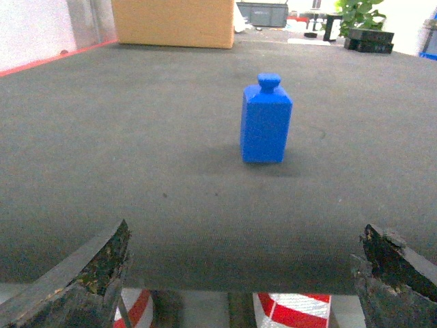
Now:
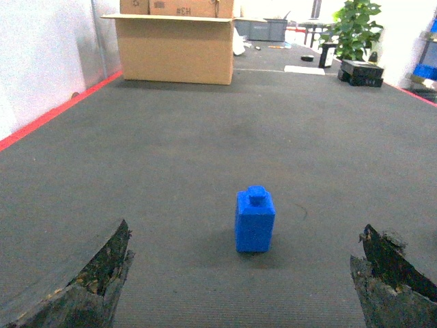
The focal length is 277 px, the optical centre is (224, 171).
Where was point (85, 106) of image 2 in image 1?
[74, 59]
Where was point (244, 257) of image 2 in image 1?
[253, 167]
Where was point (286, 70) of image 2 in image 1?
[289, 41]
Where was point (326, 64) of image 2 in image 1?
[331, 38]
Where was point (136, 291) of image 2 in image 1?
[114, 194]
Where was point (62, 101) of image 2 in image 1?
[49, 54]
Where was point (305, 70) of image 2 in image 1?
[309, 42]
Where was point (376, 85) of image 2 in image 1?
[386, 52]
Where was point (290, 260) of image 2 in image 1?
[310, 170]
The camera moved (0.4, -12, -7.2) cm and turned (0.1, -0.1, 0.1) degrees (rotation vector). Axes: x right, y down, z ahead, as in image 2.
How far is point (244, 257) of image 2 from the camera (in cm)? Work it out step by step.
Same point in image 1: (253, 167)
Lens distortion: small
Without the rotation = (253, 167) rotated by (-0.1, 0.1, -0.1) degrees = (253, 167)
Shift in y = 167 - 257 = -90 px
Pixels from centre = 167 - 171 = -4 px
Depth = (focal length * move down - pixels from centre * move ahead) / shift = (277 * (-12) - (-4) * (-7.2)) / (-90) = (-3324 - 28.8) / (-90) = -3352.8 / (-90) = 37.3 cm
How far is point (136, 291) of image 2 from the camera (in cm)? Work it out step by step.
Same point in image 1: (114, 194)
Lens distortion: small
Without the rotation = (114, 194) rotated by (-0.1, 0.1, -0.1) degrees = (115, 195)
Shift in y = 195 - 291 = -96 px
Pixels from centre = 195 - 171 = 24 px
Depth = (focal length * move down - pixels from centre * move ahead) / shift = (277 * (-12) - 24 * (-7.2)) / (-96) = (-3324 - (-172.8)) / (-96) = -3151.2 / (-96) = 32.8 cm
